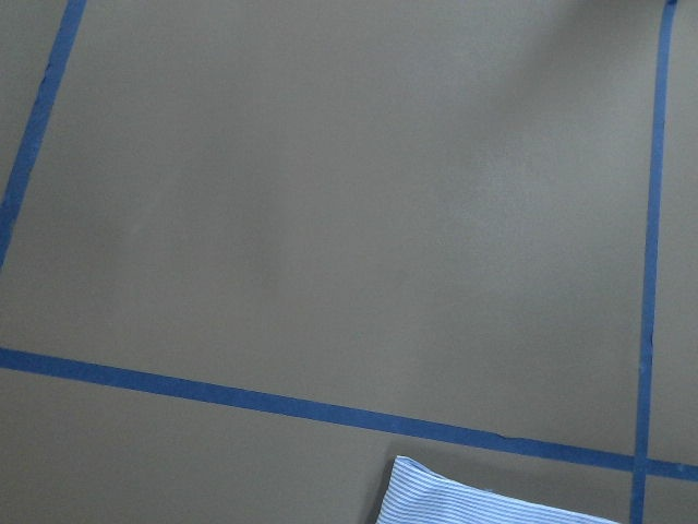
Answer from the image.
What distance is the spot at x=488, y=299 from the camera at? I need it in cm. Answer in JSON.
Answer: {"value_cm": 31.0}
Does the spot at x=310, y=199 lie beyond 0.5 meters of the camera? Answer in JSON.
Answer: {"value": false}
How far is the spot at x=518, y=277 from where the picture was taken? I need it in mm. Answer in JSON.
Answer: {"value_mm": 316}
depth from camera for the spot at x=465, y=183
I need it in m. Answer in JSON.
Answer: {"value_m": 0.318}
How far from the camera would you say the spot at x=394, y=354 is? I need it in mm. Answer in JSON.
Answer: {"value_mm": 294}
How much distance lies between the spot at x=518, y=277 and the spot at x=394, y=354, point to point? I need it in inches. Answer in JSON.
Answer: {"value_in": 3.7}
